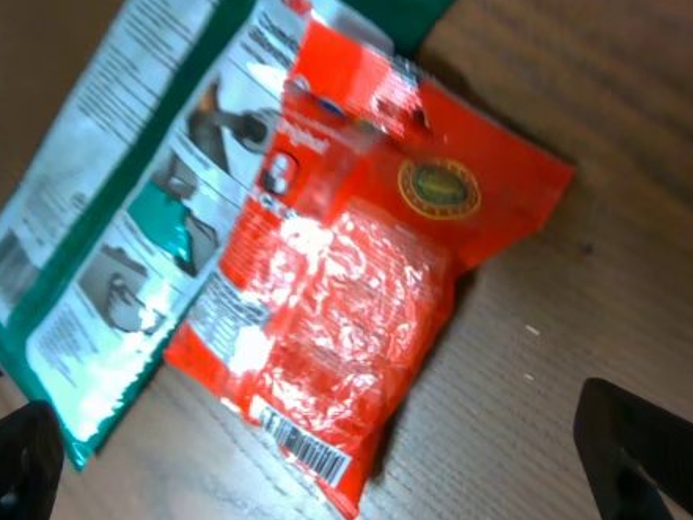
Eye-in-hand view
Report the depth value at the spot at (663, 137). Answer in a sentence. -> The spot at (663, 137) sits about 7.2 in away.
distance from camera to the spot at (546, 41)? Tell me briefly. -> About 7.6 in from the camera.
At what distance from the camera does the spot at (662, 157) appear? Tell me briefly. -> Estimated at 7.3 in.
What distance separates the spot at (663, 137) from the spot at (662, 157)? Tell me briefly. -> Roughly 0.3 in.
